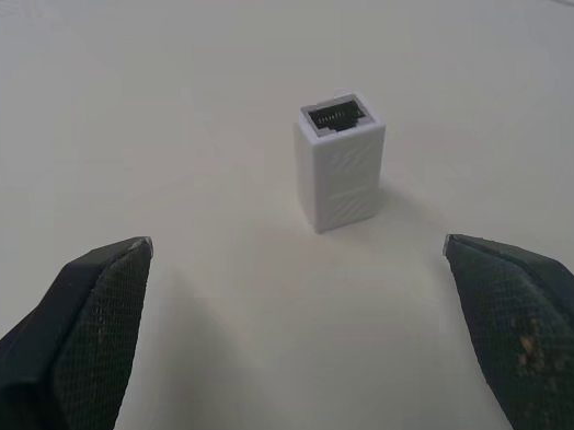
Query: Please estimate how far point (497,256) lies from point (417,231). Use millimetres. Digits only.
Result: 52
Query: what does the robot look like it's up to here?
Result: It looks like it's lining up to pick up the small white connector, though a single frame can't confirm that.
Query: distance from camera to the white coupler @ (340,162)? Use millimetres. Digits only.
Result: 116
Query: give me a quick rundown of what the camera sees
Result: A small white block-shaped connector with a network-style socket on top stands upright on a plain, light-coloured surface. Two dark, textured gripper fingers come in from the lower left and lower right corners. Nothing is held between them.
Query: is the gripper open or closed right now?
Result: The gripper is open, with a wide gap between its two fingers.
